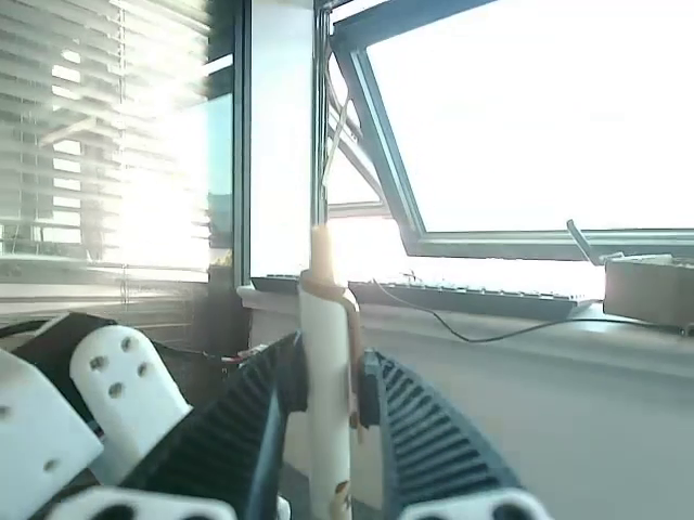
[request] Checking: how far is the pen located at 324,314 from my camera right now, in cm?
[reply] I'd estimate 12.1 cm.
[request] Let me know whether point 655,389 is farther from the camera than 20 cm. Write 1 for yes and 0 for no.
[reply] 1
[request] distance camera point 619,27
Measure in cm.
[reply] Somewhere near 67.8 cm.
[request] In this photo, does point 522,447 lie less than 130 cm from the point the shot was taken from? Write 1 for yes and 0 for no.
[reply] 1
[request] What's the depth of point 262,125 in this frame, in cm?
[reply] 81.7 cm from the camera.
